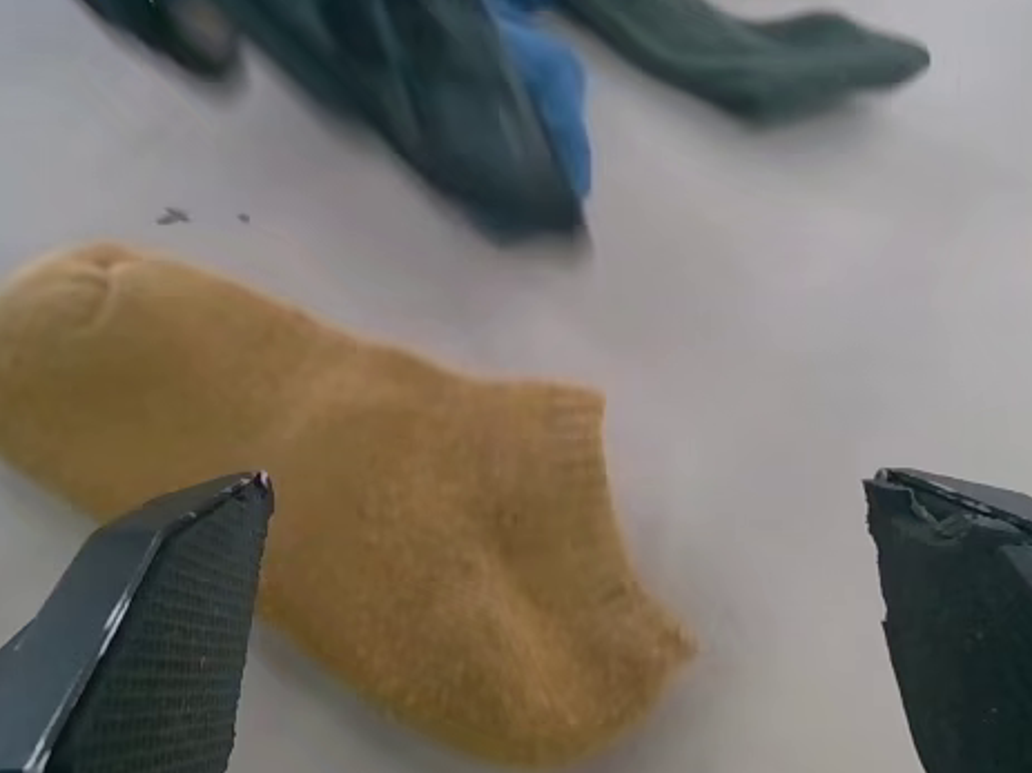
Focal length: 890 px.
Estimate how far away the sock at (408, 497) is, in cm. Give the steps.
True size ~ 17.3 cm
Edge pixels: (43, 258), (677, 673)
Apparent size = sqrt((677 - 43)**2 + (673 - 258)**2) = 758 px
Distance = focal length * true size / apparent size = 890 * 17.3 / 758 = 20.3 cm
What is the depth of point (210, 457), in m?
0.19
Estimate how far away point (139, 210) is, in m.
0.24
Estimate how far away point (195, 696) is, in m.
0.08
